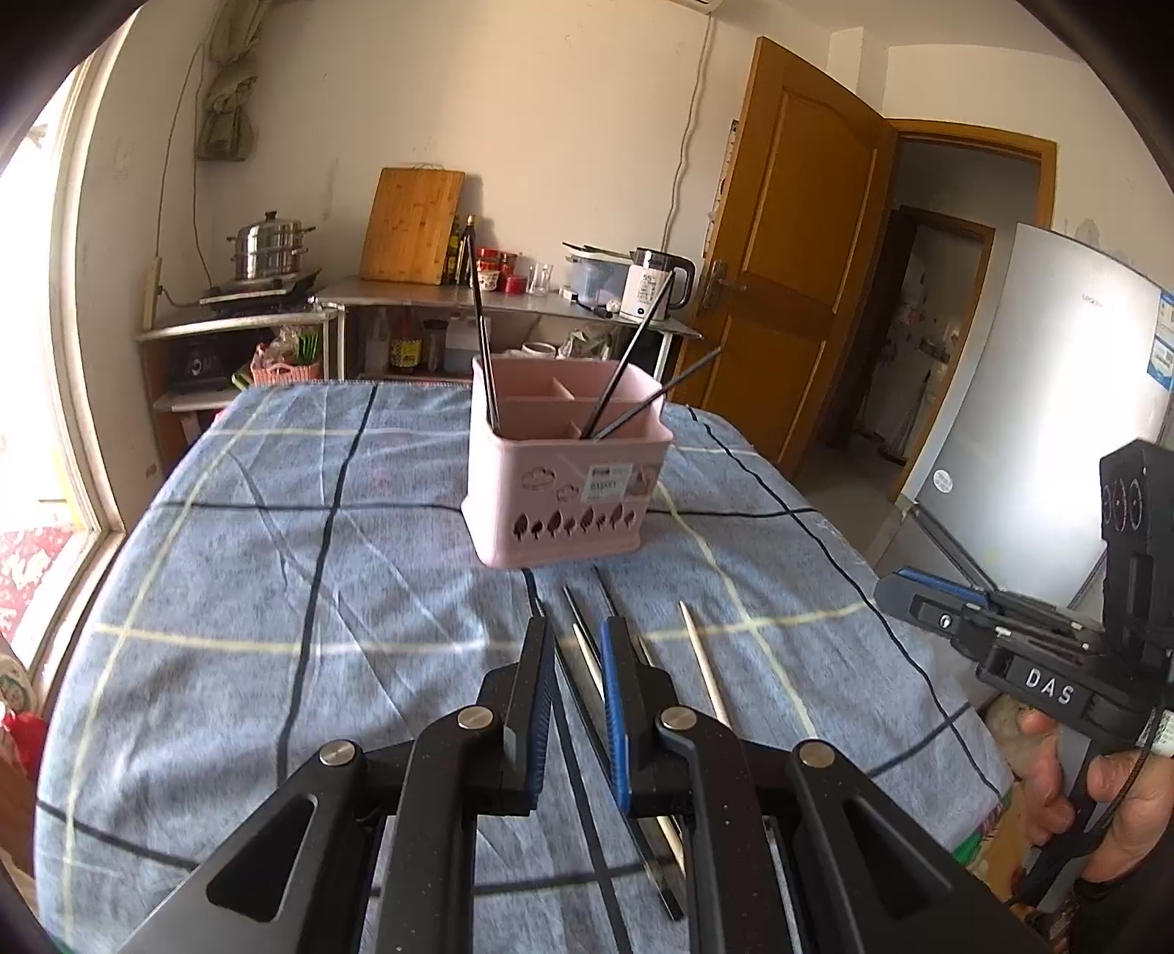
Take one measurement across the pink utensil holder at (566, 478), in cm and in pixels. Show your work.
Physical span ≈ 17.3 cm
Opposite edges: (561, 561), (575, 360)
Apparent span = sqrt((575 - 561)^2 + (561 - 360)^2) = 201 px
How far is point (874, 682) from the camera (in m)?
0.307
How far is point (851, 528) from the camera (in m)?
2.090
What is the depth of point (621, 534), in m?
0.392
